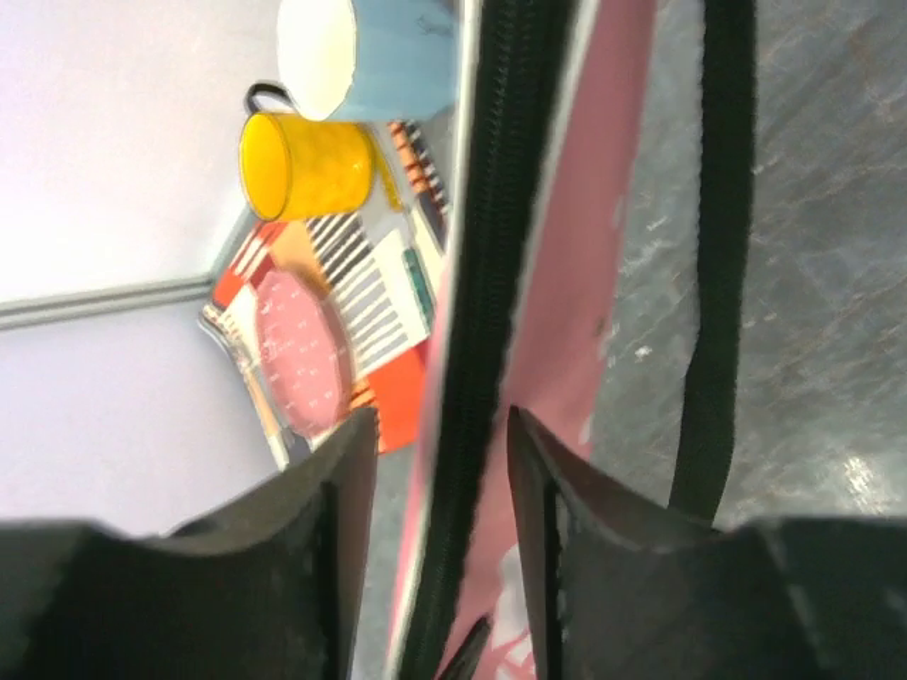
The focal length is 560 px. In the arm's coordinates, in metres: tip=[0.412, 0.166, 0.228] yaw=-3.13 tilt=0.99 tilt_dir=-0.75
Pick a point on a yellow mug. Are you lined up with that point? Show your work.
Yellow mug: pixel (303, 169)
Going straight down, the gripper lands at: (748, 311)
Offset right in the picture ≈ -0.308 m
Offset up in the picture ≈ 0.083 m
Picture right, in the arm's axes = (cos(yaw), sin(yaw)) = (cos(-3.13), sin(-3.13)) = (-1.000, -0.012)
Picture up, in the arm's axes = (-sin(yaw), cos(yaw)) = (0.012, -1.000)
Move = offset right * picture right + offset up * picture up = -0.308 * (-1.000, -0.012) + 0.083 * (0.012, -1.000) = (0.309, -0.079) m
New position = tip + move = (0.412, 0.166) + (0.309, -0.079) = (0.721, 0.087) m
Distance to move = sqrt(0.309^2 + (-0.079)^2) = 0.319 m
Lined up (within 0.02 m)? 0.319 >= 0.02, so no
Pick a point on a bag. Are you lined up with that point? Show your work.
Bag: pixel (553, 71)
Going straight down, the gripper lands at: (748, 311)
Offset right in the picture ≈ 0.036 m, after correcting for the viewing angle (in raw pixels, the point is left of the landing spot)
Offset up in the picture ≈ 0.080 m
Picture right, in the arm's axes = (cos(yaw), sin(yaw)) = (cos(-3.13), sin(-3.13)) = (-1.000, -0.012)
Picture up, in the arm's axes = (-sin(yaw), cos(yaw)) = (0.012, -1.000)
Move = offset right * picture right + offset up * picture up = 0.036 * (-1.000, -0.012) + 0.080 * (0.012, -1.000) = (-0.035, -0.080) m
New position = tip + move = (0.412, 0.166) + (-0.035, -0.080) = (0.377, 0.086) m
Distance to move = sqrt((-0.035)^2 + (-0.080)^2) = 0.087 m
Lined up (within 0.02 m)? 0.087 >= 0.02, so no
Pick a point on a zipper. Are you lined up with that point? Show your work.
Zipper: pixel (525, 36)
Going straight down, the gripper lands at: (748, 311)
Offset right in the picture ≈ 0.034 m, after correcting for the viewing angle (in raw pixels, the point is left of the landing spot)
Offset up in the picture ≈ 0.086 m
Picture right, in the arm's axes = (cos(yaw), sin(yaw)) = (cos(-3.13), sin(-3.13)) = (-1.000, -0.012)
Picture up, in the arm's axes = (-sin(yaw), cos(yaw)) = (0.012, -1.000)
Move = offset right * picture right + offset up * picture up = 0.034 * (-1.000, -0.012) + 0.086 * (0.012, -1.000) = (-0.033, -0.086) m
New position = tip + move = (0.412, 0.166) + (-0.033, -0.086) = (0.379, 0.080) m
Distance to move = sqrt((-0.033)^2 + (-0.086)^2) = 0.092 m
Lined up (within 0.02 m)? 0.092 >= 0.02, so no
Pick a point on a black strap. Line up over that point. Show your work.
Black strap: pixel (706, 459)
Going straight down, the gripper lands at: (748, 311)
Offset right in the picture ≈ -0.013 m
Offset up in the picture ≈ -0.089 m
Picture right, in the arm's axes = (cos(yaw), sin(yaw)) = (cos(-3.13), sin(-3.13)) = (-1.000, -0.012)
Picture up, in the arm's axes = (-sin(yaw), cos(yaw)) = (0.012, -1.000)
Move = offset right * picture right + offset up * picture up = -0.013 * (-1.000, -0.012) + (-0.089) * (0.012, -1.000) = (0.012, 0.089) m
New position = tip + move = (0.412, 0.166) + (0.012, 0.089) = (0.424, 0.255) m
Distance to move = sqrt(0.012^2 + 0.089^2) = 0.090 m
Lined up before moving (within 0.02 m)? 0.090 >= 0.02, so no
